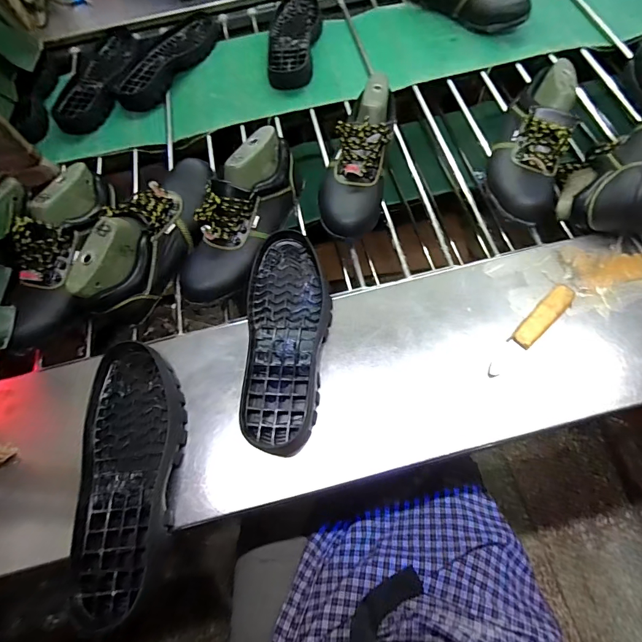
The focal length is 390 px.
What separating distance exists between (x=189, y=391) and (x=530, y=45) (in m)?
0.924

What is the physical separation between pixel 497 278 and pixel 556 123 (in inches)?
9.65

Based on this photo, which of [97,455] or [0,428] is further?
[0,428]

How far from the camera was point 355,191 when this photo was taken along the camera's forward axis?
1.966ft

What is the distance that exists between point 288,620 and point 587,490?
0.938m

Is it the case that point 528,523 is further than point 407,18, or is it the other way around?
point 528,523

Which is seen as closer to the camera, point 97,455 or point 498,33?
point 97,455

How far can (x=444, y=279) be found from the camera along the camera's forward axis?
21.36 inches

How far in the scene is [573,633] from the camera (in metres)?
0.926

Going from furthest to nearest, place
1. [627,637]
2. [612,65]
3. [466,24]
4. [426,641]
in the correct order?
[627,637] > [466,24] > [612,65] > [426,641]

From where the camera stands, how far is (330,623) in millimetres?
473

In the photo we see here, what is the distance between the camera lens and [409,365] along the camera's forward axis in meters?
0.505

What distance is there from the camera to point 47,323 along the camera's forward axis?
57.3cm

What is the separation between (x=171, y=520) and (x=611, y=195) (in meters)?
0.671

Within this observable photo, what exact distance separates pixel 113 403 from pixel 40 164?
49.0cm

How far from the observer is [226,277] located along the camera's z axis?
1.876 feet

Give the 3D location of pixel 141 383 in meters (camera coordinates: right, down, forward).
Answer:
(-0.228, 0.079, 0.511)

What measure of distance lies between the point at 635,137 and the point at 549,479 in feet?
2.873

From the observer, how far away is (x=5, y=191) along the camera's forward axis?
23.19 inches

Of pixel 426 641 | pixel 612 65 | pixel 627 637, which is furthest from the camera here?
pixel 627 637

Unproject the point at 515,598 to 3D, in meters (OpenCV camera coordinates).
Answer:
(0.251, 0.357, 0.500)

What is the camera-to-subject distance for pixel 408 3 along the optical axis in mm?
893

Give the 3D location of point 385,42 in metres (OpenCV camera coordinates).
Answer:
(0.140, -0.604, 0.842)
